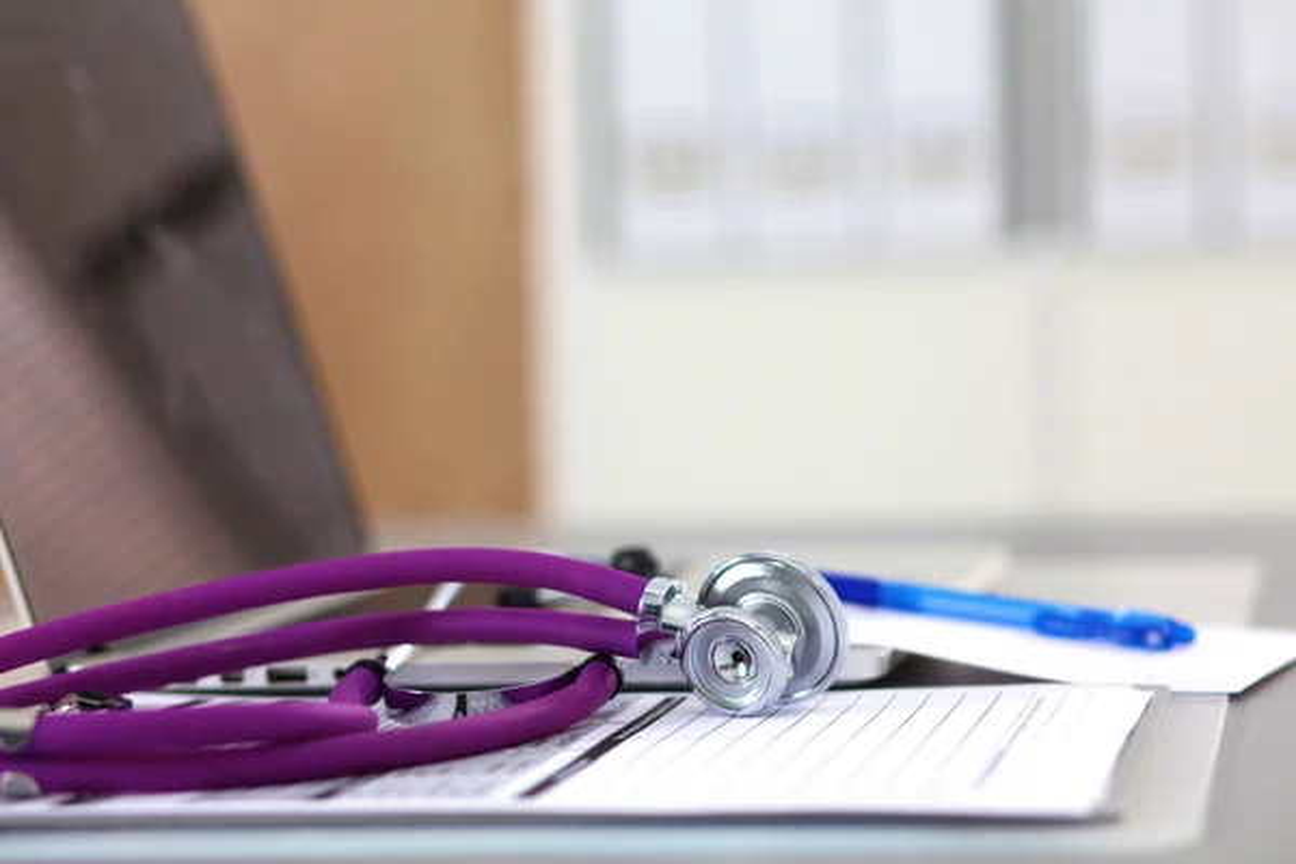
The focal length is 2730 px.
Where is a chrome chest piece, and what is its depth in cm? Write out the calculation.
Pixel: (750, 633)
Edges: (640, 623), (847, 640)
Size in pixels = √((847 − 640)² + (640 − 623)²) = 208 px
True size ≈ 5.8 cm
Distance from the camera = focal length × true size / size in pixels = 2730 × 5.8 / 208 = 76.1 cm
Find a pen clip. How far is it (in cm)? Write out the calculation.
Pixel: (1113, 627)
Edges: (1033, 621), (1191, 636)
Size in pixels = √((1191 − 1033)² + (636 − 621)²) = 159 px
True size ≈ 5.0 cm
Distance from the camera = focal length × true size / size in pixels = 2730 × 5.0 / 159 = 85.8 cm
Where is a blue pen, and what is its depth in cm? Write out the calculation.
Pixel: (1016, 614)
Edges: (830, 584), (1193, 636)
Size in pixels = √((1193 − 830)² + (636 − 584)²) = 367 px
True size ≈ 11.9 cm
Distance from the camera = focal length × true size / size in pixels = 2730 × 11.9 / 367 = 88.5 cm
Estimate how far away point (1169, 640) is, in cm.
86.0
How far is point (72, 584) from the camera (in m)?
0.90
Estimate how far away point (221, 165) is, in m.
1.16
